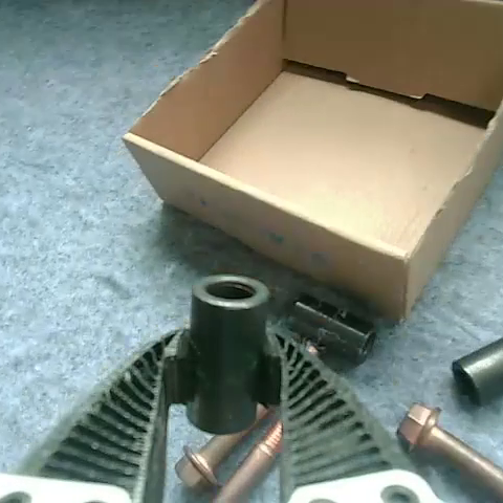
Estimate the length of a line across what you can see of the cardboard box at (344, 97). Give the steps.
Actual size ≈ 16.0 cm
Edge pixels: (226, 34), (489, 175)
Size in the image = √((489 - 226)² + (175 - 34)²) = 298 px
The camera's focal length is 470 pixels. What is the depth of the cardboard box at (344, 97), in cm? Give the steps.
Distance from the camera = focal length · actual size / size in the image = 470 · 16.0 / 298 = 25.2 cm
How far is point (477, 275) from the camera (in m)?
0.212
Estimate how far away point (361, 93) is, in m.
0.289
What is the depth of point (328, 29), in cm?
28.0
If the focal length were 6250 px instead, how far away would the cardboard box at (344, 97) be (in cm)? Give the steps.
Distance from the camera = focal length · actual size / size in the image = 6250 · 16.0 / 298 = 335.6 cm
